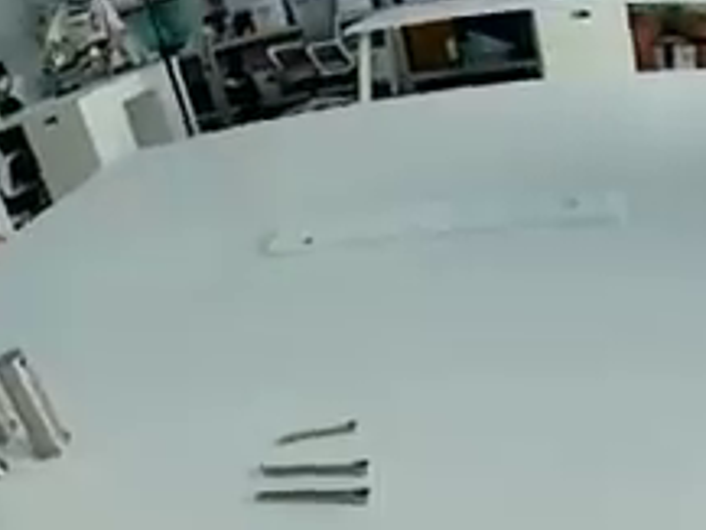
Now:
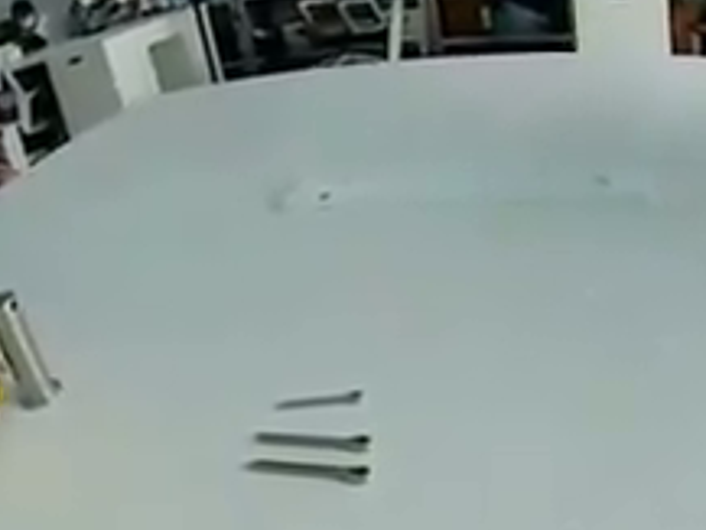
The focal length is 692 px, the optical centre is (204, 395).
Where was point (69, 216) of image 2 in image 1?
[64, 274]
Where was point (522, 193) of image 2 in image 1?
[495, 222]
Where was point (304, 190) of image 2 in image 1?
[286, 235]
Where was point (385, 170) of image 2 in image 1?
[363, 211]
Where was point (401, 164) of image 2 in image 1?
[378, 203]
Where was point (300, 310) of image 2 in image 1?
[292, 350]
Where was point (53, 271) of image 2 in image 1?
[55, 325]
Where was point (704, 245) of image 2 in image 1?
[673, 254]
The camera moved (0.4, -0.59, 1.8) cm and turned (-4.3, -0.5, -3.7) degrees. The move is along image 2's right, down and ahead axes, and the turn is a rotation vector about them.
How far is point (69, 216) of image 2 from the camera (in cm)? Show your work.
In image 1: (64, 274)
Lens distortion: too large to triangulate
Estimated depth ≈ 66.2 cm
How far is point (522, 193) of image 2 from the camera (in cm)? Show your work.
In image 1: (495, 222)
Lens distortion: too large to triangulate
Estimated depth ≈ 45.4 cm
